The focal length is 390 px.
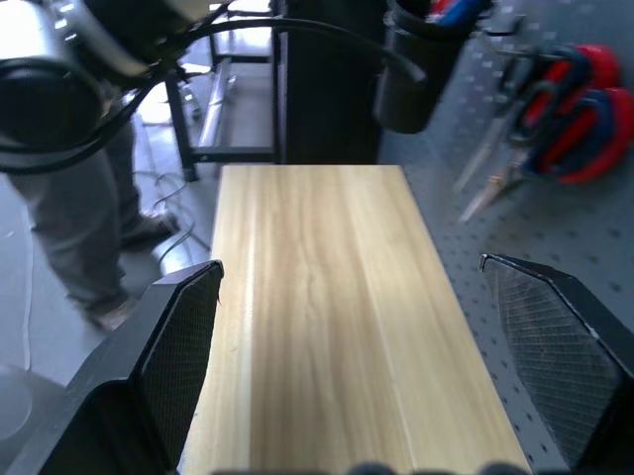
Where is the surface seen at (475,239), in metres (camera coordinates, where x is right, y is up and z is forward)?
(0.166, -0.002, 0.398)

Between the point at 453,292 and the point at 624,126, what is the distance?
0.26 metres

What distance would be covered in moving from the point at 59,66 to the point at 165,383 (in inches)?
9.06

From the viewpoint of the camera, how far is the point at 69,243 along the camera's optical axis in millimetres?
926

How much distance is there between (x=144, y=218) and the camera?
1.36 meters

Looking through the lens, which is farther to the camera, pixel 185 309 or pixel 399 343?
pixel 399 343

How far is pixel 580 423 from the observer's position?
0.221ft

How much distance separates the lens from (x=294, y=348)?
0.38 metres

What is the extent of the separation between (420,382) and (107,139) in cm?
32.9

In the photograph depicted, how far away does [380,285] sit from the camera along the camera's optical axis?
0.44m

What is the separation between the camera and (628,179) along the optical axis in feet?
0.73

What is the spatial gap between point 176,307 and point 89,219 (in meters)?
0.99

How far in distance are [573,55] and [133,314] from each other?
0.29 metres

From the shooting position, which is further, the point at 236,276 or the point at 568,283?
the point at 236,276

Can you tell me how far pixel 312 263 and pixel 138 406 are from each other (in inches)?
15.95

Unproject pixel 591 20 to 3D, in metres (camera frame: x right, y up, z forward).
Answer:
(0.182, 0.142, 0.252)

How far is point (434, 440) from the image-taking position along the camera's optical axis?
1.047 feet

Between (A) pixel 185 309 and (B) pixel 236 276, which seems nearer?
(A) pixel 185 309

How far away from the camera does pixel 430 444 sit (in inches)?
12.45

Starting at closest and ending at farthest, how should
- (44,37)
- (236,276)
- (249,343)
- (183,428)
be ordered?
(183,428)
(44,37)
(249,343)
(236,276)

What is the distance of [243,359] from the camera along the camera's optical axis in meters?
0.36

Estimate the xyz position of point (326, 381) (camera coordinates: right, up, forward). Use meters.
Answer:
(0.013, -0.130, 0.351)

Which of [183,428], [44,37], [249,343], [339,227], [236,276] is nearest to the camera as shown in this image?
[183,428]
